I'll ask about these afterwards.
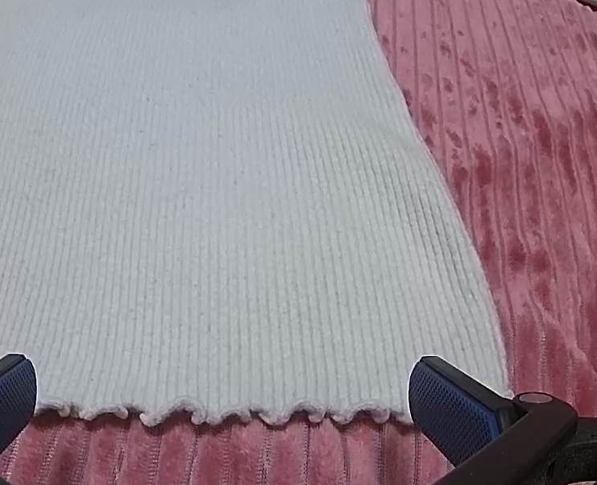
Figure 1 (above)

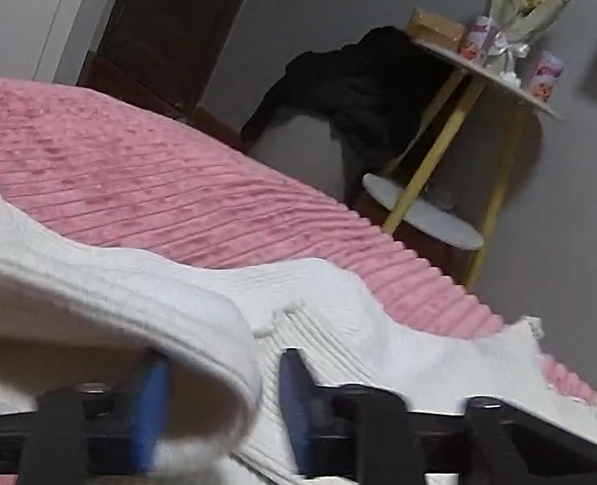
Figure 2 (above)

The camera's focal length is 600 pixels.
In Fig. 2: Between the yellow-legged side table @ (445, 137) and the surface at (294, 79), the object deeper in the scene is the surface at (294, 79).
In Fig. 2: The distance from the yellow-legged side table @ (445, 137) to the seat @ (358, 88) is 33.7 cm.
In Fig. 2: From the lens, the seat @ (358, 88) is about 165.9 cm away.
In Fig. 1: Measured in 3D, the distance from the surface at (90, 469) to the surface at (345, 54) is 25.0 cm.
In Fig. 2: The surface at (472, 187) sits 175.3 cm from the camera.
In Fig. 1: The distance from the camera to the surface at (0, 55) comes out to 31.5 cm.
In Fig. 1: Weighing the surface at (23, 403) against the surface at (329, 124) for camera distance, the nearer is the surface at (23, 403).
